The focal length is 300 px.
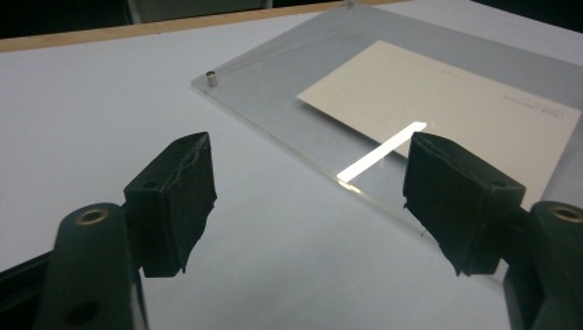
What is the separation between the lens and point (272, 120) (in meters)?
0.24

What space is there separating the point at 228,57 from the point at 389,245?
25.7 cm

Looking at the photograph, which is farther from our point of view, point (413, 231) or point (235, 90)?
point (235, 90)

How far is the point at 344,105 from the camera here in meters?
0.27

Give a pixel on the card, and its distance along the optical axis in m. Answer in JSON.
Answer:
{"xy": [455, 103], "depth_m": 0.288}

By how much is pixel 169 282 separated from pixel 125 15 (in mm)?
1774

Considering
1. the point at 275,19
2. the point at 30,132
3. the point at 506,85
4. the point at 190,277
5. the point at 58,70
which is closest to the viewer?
the point at 190,277

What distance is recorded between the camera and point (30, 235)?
150 millimetres

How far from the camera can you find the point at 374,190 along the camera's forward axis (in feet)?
0.63

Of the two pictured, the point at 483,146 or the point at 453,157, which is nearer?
the point at 453,157

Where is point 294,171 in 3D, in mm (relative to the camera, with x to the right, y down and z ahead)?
(2, 4, 200)

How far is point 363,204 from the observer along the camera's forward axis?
0.603 feet

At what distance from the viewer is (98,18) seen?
1.46 m

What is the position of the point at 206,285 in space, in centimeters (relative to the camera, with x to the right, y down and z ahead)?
(-4.0, 5.6, 13.9)

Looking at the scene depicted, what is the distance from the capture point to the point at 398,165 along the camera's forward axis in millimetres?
213

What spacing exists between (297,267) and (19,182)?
17.0 centimetres

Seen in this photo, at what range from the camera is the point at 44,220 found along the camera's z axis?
6.17 inches
